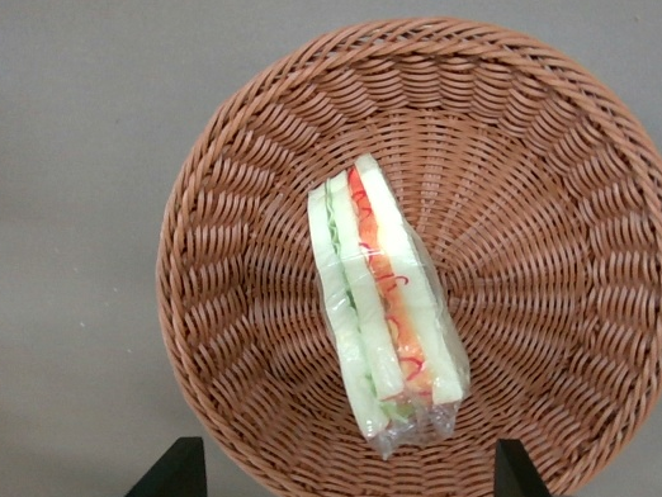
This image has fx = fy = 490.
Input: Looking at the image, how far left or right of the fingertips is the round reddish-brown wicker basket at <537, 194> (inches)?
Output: 4.0 inches to the right.
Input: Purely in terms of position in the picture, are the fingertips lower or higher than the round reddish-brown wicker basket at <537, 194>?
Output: In the picture, the fingertips appear lower than the round reddish-brown wicker basket at <537, 194>.
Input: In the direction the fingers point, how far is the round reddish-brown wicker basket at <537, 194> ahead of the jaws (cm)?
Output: The round reddish-brown wicker basket at <537, 194>: 14.9 centimeters.
